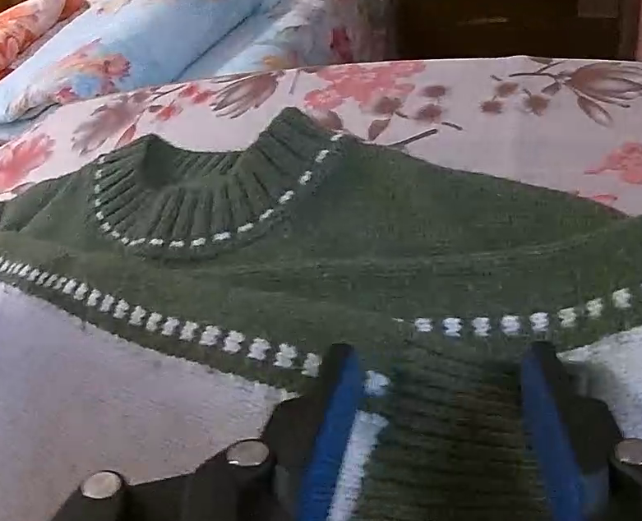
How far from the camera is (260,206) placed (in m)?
0.201

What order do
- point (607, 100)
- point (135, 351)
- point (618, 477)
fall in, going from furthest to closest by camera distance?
point (607, 100)
point (135, 351)
point (618, 477)

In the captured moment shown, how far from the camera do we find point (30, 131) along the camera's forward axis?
402 millimetres

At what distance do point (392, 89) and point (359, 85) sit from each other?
0.022m

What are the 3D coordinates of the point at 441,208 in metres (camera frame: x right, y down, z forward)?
(0.041, -0.018, 0.168)

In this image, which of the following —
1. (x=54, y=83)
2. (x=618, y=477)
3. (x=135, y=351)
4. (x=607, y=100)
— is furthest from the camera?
(x=54, y=83)

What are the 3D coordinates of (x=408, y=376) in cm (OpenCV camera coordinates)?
(2.1, 2.9, 12.1)

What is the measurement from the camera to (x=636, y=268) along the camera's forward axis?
0.347 ft

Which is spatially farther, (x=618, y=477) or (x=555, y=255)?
(x=555, y=255)

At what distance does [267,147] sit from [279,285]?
71 mm

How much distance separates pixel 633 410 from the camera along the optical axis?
90 millimetres

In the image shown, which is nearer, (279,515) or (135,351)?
(279,515)

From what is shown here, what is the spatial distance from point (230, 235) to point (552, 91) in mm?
172

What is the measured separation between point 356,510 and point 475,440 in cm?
3.2

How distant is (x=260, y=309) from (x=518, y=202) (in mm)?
90

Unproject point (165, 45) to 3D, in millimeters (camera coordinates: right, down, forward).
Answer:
(-303, -379, 841)

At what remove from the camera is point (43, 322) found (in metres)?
0.178

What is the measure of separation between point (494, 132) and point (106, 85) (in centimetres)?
73.1

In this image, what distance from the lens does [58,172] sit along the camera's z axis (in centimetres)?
32.7

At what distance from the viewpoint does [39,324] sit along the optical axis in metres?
0.178

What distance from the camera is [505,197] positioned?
0.528 ft

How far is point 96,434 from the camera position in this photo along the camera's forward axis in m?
0.140

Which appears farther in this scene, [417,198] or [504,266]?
[417,198]
